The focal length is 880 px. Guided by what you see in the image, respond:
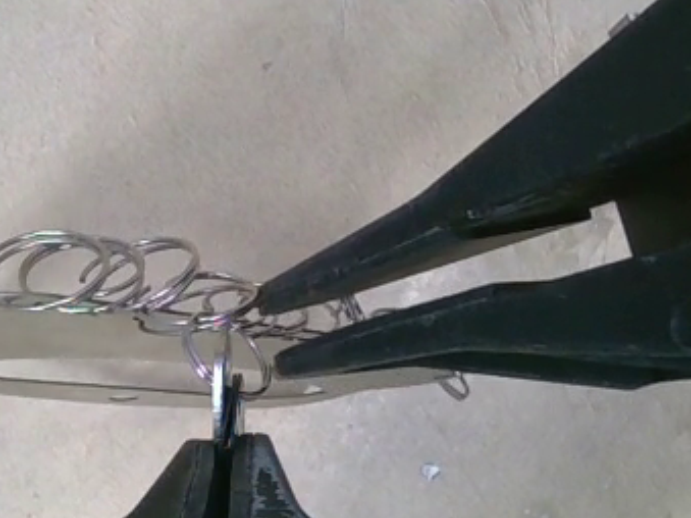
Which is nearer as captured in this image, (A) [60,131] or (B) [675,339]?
(B) [675,339]

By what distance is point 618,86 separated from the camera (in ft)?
0.42

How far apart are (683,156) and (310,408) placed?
0.535ft

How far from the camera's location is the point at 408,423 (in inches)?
11.19

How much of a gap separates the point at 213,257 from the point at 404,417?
81 mm

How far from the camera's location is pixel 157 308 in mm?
159

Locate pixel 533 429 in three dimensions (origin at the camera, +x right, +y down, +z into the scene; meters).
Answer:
(0.063, 0.058, 0.299)

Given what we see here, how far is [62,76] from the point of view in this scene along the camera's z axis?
0.25 metres

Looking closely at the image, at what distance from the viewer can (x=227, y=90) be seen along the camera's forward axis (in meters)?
0.27

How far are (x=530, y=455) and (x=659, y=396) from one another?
54 mm

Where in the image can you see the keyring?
(11, 366)

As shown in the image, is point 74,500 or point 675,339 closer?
point 675,339

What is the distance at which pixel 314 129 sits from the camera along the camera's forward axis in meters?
0.28

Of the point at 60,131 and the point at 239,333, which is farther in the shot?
the point at 60,131

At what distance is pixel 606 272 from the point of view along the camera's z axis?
5.19 inches

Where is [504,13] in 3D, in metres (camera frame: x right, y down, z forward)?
(0.051, -0.080, 0.297)

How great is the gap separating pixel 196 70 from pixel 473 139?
0.09m

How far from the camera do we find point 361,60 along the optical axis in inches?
11.06
